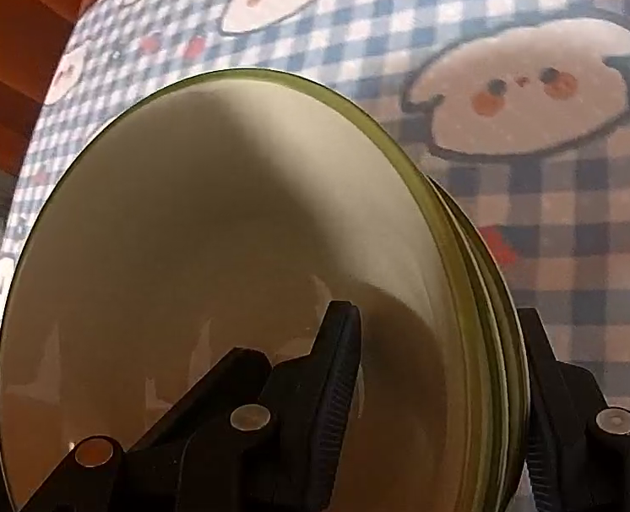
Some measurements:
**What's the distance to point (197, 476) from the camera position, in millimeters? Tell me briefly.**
The range from the camera to point (197, 476) is 72 mm.

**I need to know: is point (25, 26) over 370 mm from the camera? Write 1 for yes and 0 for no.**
1

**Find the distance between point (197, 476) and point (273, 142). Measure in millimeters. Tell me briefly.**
The distance separating point (197, 476) and point (273, 142) is roughly 66 mm.

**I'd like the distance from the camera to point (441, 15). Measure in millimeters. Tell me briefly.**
Point (441, 15) has a depth from the camera of 254 mm.

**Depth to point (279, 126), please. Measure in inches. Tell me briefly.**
The camera sees point (279, 126) at a depth of 4.0 in.

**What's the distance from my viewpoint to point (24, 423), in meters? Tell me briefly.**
Along the camera's viewing axis, point (24, 423) is 0.125 m out.

